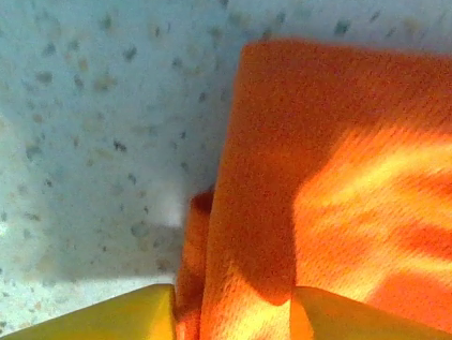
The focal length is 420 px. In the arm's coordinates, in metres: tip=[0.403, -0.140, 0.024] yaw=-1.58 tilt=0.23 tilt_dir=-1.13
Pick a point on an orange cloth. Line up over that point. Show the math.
Orange cloth: pixel (396, 182)
Going straight down, the gripper lands at: (232, 308)
Gap right in the picture ≈ 0.038 m
Gap up in the picture ≈ 0.025 m
Picture right, in the arm's axes = (cos(yaw), sin(yaw)) = (cos(-1.58), sin(-1.58)) = (-0.009, -1.000)
Picture up, in the arm's axes = (-sin(yaw), cos(yaw)) = (1.000, -0.009)
Move = gap right × picture right + gap up × picture up = 0.038 × (-0.009, -1.000) + 0.025 × (1.000, -0.009) = (0.025, -0.038) m
Target = tip + move = (0.403, -0.140) + (0.025, -0.038) = (0.428, -0.178) m
Distance to move = √(0.025² + (-0.038)²) = 0.045 m
Lined up already (within 0.02 m)? 0.045 ≥ 0.02, so no
